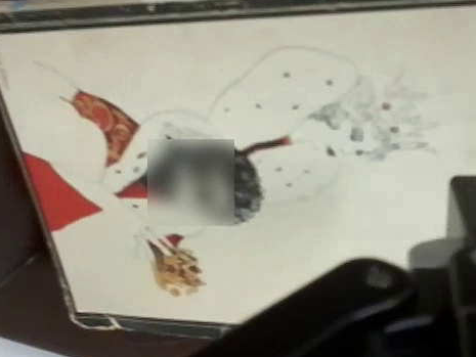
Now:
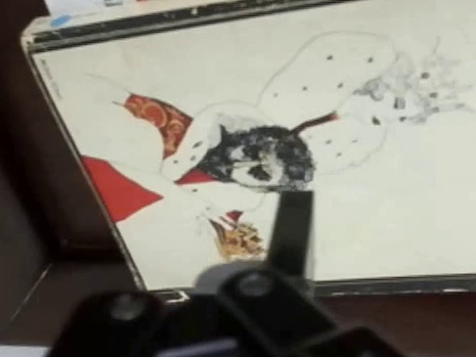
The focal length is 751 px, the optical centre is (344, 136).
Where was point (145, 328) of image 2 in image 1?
on the gripper
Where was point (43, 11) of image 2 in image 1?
out of view
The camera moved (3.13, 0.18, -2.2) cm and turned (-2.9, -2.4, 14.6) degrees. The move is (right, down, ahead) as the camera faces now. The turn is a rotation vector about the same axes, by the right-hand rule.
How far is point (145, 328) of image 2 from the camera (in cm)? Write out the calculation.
Match in image 1: it moves with the camera, so can't triangulate
Estimated depth ≈ 10.6 cm
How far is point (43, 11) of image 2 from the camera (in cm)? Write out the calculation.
Match in image 1: out of view, so can't triangulate
Estimated depth ≈ 26.1 cm
